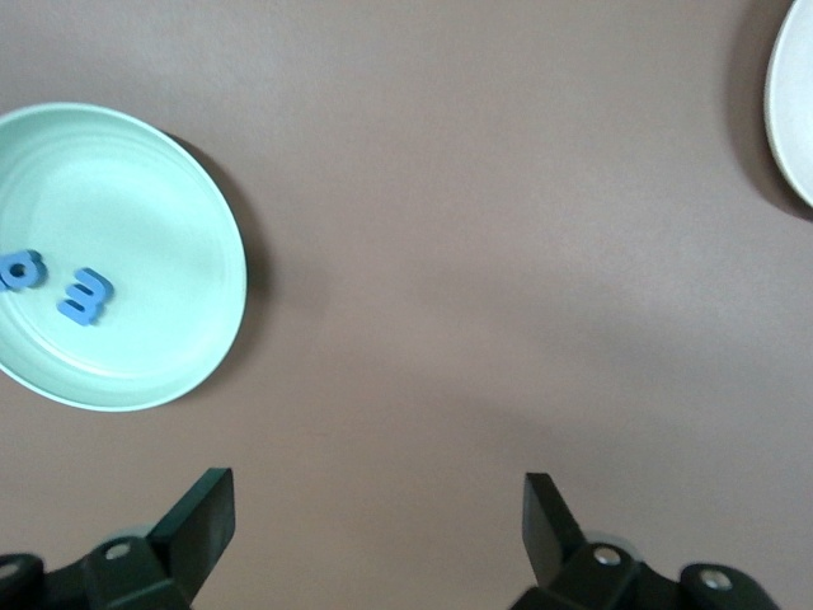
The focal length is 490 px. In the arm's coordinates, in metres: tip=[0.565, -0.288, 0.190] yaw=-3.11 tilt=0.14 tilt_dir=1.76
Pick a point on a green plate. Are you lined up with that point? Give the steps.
Green plate: pixel (165, 191)
Going straight down, the gripper lands at: (389, 335)
Offset right in the image ≈ -0.144 m
Offset up in the image ≈ 0.105 m
Image right, in the arm's axes = (cos(yaw), sin(yaw)) = (cos(-3.11), sin(-3.11)) = (-1.000, -0.032)
Image up, in the arm's axes = (-sin(yaw), cos(yaw)) = (0.032, -1.000)
Move = offset right × image right + offset up × image up = -0.144 × (-1.000, -0.032) + 0.105 × (0.032, -1.000) = (0.147, -0.100) m
Target = tip + move = (0.565, -0.288) + (0.147, -0.100) = (0.712, -0.388) m
Length of the move = √(0.147² + (-0.100)²) = 0.178 m
Lined up (within 0.02 m)? 0.178 ≥ 0.02, so no
